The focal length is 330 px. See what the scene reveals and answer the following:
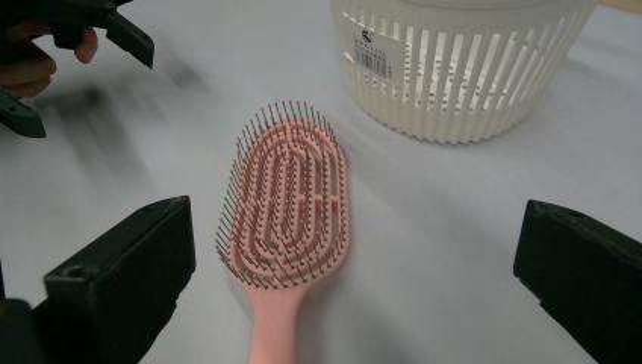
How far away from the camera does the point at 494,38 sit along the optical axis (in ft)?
0.539

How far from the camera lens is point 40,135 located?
200mm

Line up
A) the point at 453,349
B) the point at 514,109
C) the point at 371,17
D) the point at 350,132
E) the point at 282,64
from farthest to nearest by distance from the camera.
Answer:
the point at 282,64, the point at 350,132, the point at 514,109, the point at 371,17, the point at 453,349

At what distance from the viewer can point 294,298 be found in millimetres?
156

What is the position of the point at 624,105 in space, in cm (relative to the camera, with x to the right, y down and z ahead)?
(20.8, -5.2, 22.4)

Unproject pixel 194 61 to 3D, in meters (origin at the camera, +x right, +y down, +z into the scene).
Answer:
(-0.126, -0.121, 0.329)

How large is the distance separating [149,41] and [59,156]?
12.5 centimetres

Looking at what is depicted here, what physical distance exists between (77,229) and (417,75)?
244 mm

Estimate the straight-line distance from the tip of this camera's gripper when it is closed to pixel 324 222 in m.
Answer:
0.078

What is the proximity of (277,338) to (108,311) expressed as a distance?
0.101 m

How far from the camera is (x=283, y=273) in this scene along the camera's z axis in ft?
0.544

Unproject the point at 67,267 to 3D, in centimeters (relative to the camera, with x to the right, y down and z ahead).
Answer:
(-4.3, 1.5, 5.6)

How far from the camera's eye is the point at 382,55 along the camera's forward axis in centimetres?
18.8

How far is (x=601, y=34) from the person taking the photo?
0.268m

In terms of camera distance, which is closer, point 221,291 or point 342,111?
point 221,291

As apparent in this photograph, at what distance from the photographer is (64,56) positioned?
382mm

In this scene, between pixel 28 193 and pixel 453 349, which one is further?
pixel 28 193

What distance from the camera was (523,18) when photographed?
0.153 metres

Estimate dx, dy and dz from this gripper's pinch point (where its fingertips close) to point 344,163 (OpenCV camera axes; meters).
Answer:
(0.007, -0.019, 0.106)

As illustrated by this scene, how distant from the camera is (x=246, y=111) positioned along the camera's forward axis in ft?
0.888

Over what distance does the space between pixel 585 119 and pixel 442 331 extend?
178 mm

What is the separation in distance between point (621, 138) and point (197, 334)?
0.919 ft

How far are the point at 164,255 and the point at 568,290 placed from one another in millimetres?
91

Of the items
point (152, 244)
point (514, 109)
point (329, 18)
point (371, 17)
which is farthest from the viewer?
point (329, 18)

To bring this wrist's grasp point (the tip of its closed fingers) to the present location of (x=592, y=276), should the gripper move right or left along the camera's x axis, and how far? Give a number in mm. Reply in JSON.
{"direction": "right", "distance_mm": 48}

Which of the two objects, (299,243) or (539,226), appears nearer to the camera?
(539,226)

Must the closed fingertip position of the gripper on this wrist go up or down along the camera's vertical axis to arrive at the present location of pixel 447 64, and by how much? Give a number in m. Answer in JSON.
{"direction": "up", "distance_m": 0.068}
